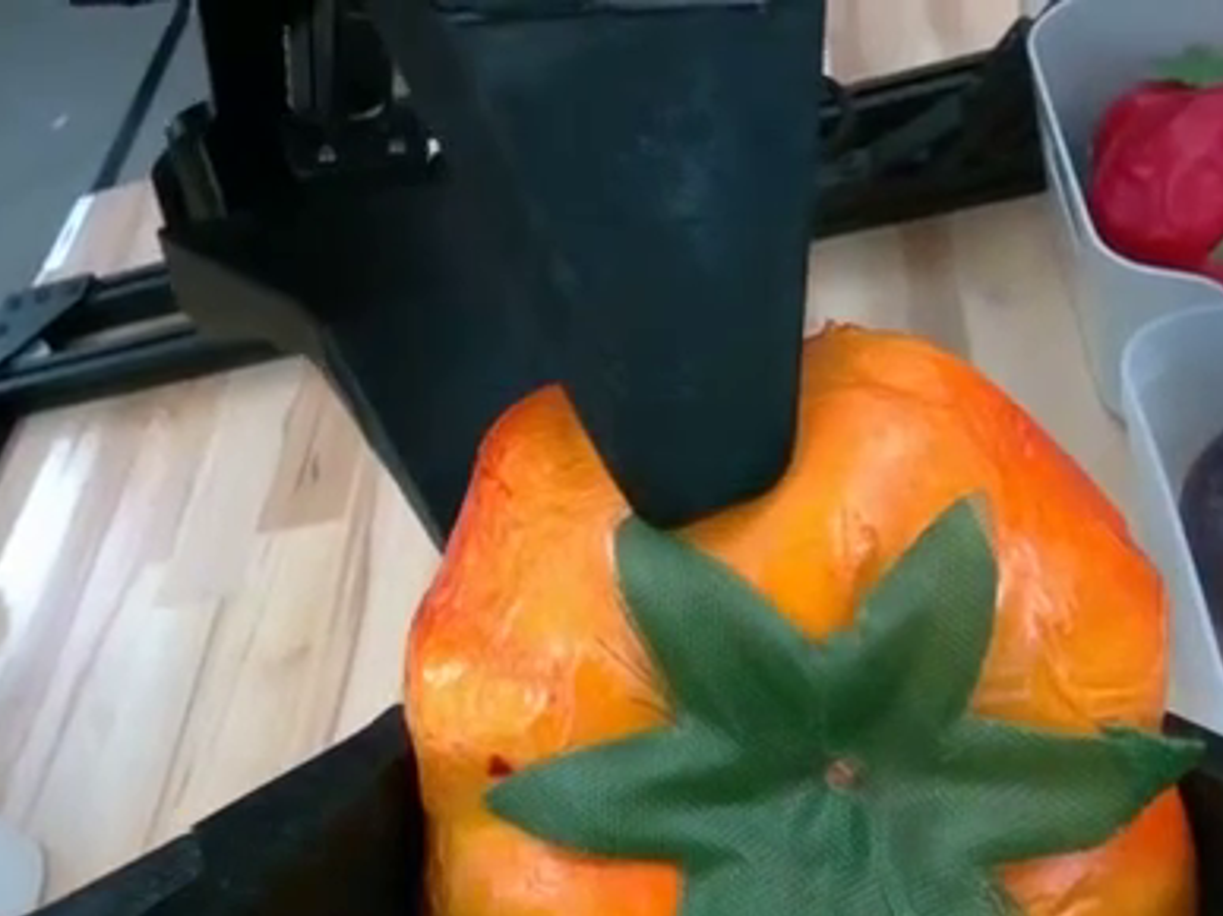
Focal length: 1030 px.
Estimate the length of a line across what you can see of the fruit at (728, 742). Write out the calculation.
Physical span ~ 5.6 cm
Edge pixels: (418, 761), (1157, 716)
Span in pixels = sqrt((1157 - 418)**2 + (761 - 716)**2) = 740 px
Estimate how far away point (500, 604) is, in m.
0.078
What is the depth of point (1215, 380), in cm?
29.3
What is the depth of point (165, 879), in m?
0.068
